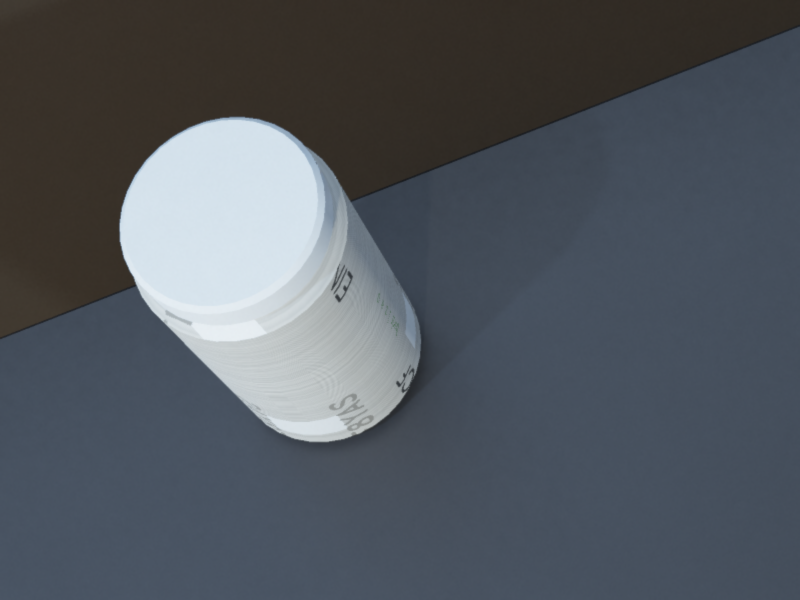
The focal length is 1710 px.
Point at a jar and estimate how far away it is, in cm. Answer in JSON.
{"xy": [271, 278], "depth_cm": 56.0}
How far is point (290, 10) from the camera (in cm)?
115.1
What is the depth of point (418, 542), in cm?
66.8
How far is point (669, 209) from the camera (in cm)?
69.6
